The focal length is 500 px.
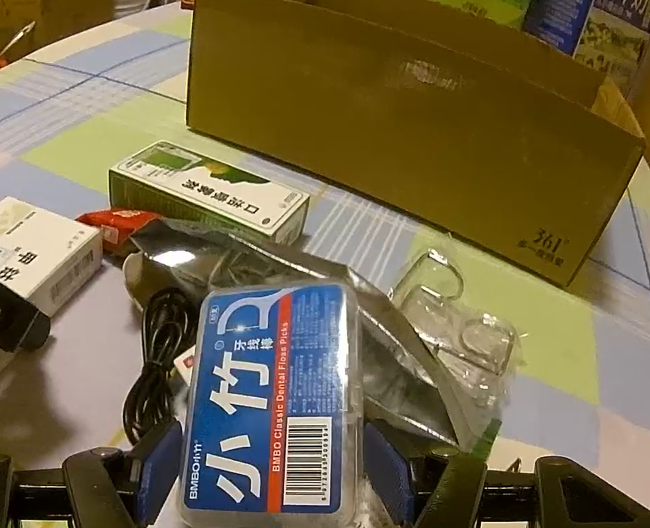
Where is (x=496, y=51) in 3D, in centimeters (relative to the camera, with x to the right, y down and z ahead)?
(17.4, -21.3, 45.6)

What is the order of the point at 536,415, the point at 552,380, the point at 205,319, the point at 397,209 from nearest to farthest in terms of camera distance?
the point at 205,319 < the point at 536,415 < the point at 552,380 < the point at 397,209

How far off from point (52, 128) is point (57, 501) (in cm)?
37.5

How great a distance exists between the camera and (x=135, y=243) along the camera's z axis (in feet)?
0.710

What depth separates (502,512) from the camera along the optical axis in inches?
3.37

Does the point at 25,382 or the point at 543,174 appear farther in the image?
the point at 543,174

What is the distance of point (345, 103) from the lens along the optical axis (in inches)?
13.36

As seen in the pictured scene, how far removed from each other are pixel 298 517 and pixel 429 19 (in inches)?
19.07

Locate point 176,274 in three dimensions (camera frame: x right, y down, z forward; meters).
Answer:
(-0.063, 0.004, 0.210)

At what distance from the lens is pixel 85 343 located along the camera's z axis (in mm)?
217

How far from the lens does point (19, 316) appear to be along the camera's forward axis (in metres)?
0.151

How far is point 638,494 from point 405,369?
17.2 centimetres

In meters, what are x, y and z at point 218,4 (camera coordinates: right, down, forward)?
(-0.072, -0.190, 0.329)

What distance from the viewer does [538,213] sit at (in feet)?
1.072

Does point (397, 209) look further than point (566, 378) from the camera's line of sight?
Yes

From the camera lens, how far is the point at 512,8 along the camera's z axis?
55.8 centimetres

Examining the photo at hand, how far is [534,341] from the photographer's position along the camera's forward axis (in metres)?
0.295

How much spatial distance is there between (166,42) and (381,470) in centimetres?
59.4

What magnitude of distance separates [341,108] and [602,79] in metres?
0.284

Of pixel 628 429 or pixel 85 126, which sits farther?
pixel 85 126

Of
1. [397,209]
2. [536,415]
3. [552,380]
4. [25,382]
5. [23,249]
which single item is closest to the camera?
[25,382]

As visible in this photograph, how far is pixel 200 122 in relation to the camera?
0.395 meters

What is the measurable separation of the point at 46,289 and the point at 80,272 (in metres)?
0.027
